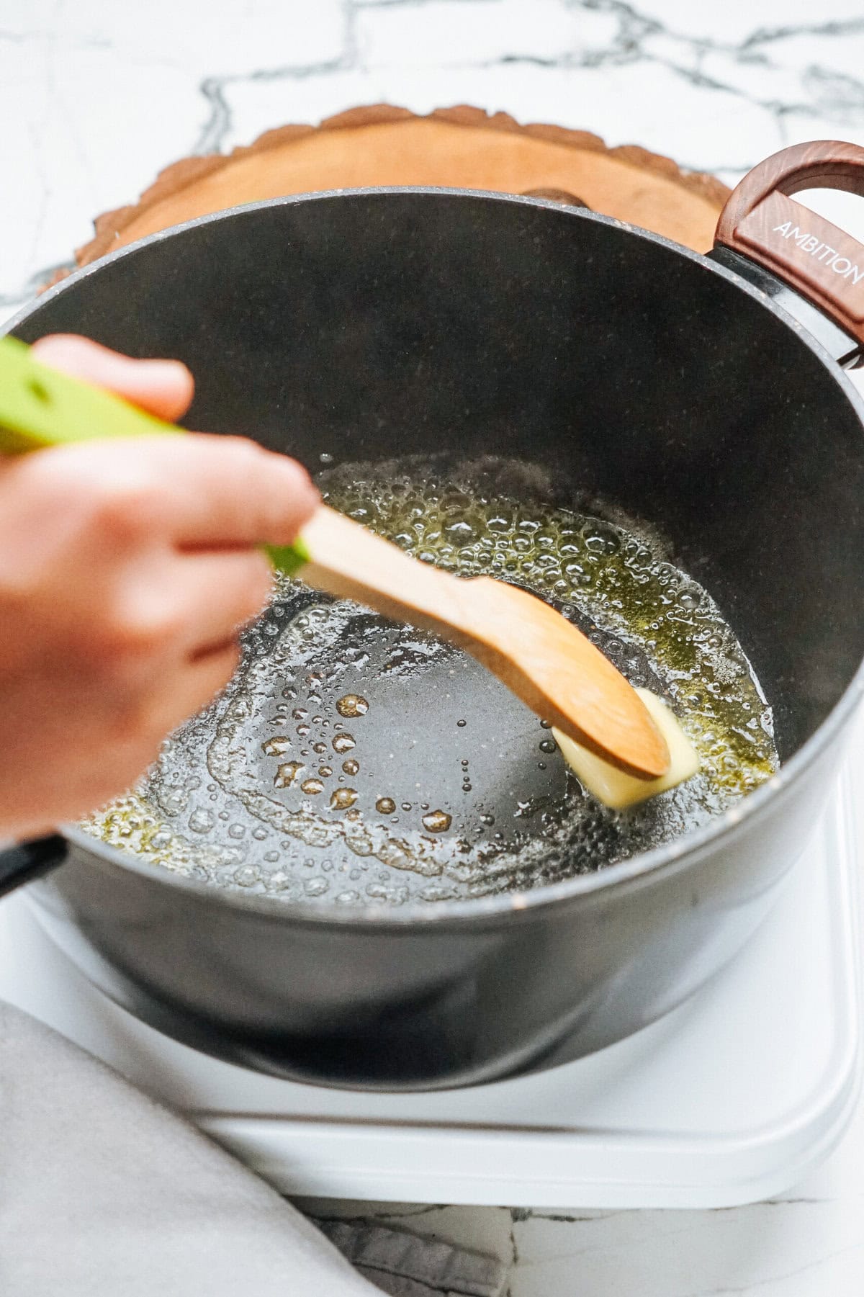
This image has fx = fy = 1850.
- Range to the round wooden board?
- Somewhere near 69.5 cm.
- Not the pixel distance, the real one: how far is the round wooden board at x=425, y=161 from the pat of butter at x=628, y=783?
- It's about 27.1 cm.
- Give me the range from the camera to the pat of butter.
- I'd estimate 55.5 cm.
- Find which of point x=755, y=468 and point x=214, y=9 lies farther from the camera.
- point x=214, y=9
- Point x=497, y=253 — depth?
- Close to 59.1 cm.
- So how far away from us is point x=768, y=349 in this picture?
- Approximately 55.1 cm.
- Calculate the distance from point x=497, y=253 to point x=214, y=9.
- Around 24.5 cm, point to point.
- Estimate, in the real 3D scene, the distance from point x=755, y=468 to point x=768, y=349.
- About 4.9 cm apart.
